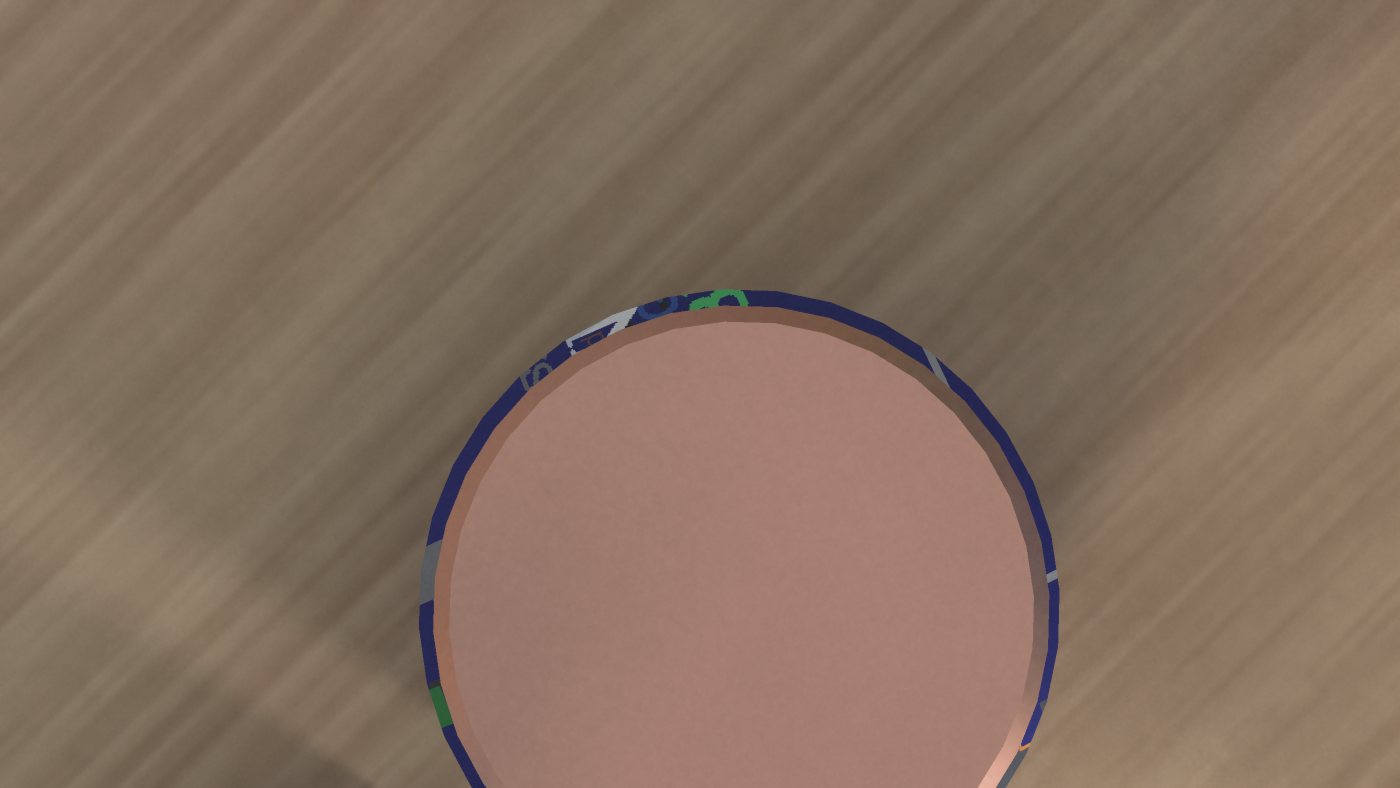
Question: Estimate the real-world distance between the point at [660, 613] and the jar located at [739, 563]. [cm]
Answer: 1.1 cm

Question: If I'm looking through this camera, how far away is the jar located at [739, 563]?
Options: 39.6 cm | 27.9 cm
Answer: 39.6 cm

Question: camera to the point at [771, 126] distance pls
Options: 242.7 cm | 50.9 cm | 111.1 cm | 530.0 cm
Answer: 50.9 cm

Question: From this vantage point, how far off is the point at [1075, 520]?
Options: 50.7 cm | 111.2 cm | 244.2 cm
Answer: 50.7 cm

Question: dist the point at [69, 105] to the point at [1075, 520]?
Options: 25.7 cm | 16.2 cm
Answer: 16.2 cm

